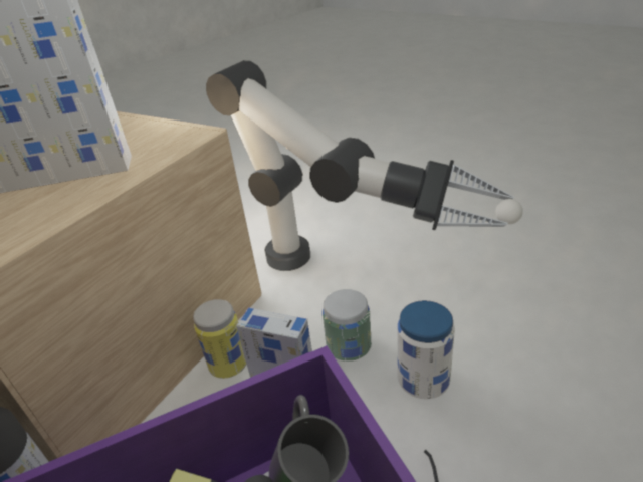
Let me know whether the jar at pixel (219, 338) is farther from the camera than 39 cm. yes
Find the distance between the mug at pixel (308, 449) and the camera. It's roughly 60.9 cm from the lens.
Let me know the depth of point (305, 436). That's 59.1 cm.
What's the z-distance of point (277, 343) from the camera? Roughly 70.1 cm from the viewpoint.
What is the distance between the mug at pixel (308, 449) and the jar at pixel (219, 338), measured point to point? Best guess: 24.8 cm.
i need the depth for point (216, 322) The depth is 77.2 cm.
